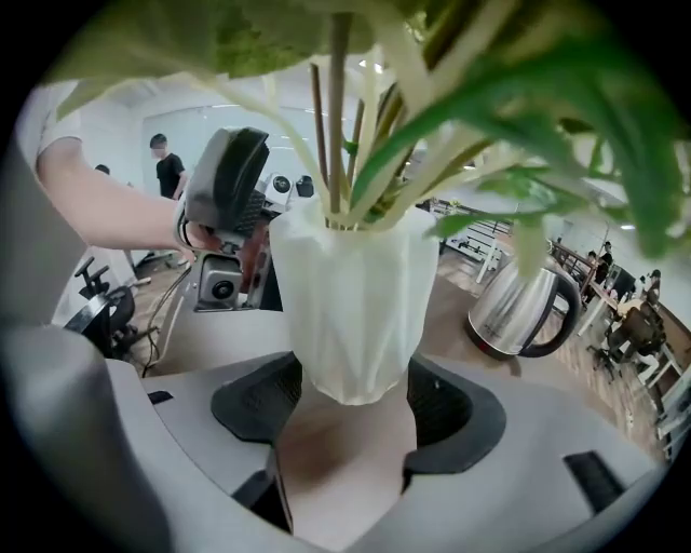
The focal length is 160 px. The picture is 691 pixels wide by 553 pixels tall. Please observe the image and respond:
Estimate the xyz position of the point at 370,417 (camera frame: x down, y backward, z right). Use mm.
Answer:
(177, -166, 22)

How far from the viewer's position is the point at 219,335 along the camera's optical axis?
231 mm

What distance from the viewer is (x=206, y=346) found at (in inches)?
8.12

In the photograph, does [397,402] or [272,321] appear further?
[272,321]

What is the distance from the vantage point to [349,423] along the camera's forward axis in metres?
0.157

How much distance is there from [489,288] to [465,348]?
129mm

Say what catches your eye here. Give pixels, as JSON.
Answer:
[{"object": "white vase", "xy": [352, 292]}]

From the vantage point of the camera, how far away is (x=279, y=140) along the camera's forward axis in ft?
6.978

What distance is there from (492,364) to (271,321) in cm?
43.4

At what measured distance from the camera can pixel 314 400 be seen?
0.582 feet

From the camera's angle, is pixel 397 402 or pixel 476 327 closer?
pixel 397 402

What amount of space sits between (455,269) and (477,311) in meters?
2.391

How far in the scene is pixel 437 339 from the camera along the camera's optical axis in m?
0.287

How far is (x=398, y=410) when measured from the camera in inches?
6.88

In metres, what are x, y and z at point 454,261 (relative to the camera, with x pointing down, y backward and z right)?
(-0.239, -2.561, 1.742)

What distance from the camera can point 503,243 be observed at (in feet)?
5.352

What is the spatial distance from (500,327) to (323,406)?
333mm

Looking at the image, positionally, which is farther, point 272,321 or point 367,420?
point 272,321
